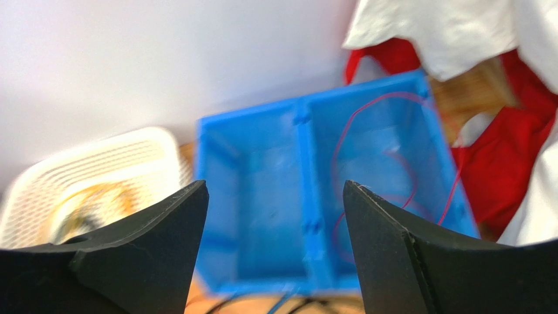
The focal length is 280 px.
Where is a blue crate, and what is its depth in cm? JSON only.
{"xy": [252, 114], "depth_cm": 39.0}
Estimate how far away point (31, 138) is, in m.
0.459
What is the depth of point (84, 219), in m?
0.533
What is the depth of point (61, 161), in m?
0.510
